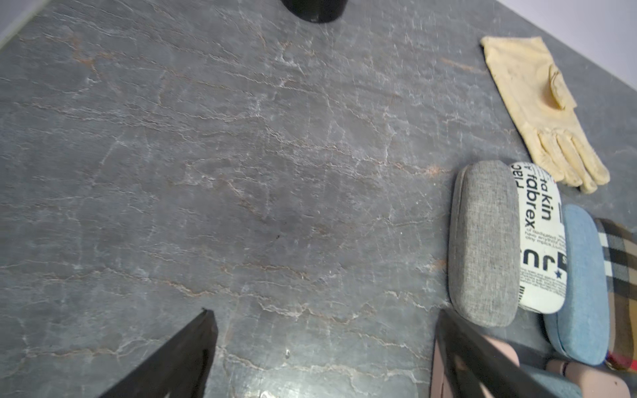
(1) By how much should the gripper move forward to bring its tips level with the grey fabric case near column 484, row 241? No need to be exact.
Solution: about 12 cm
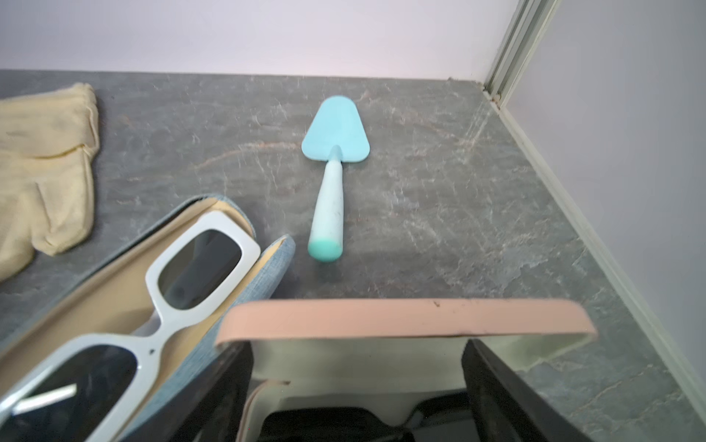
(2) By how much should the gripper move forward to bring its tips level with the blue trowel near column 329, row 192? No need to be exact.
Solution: about 14 cm
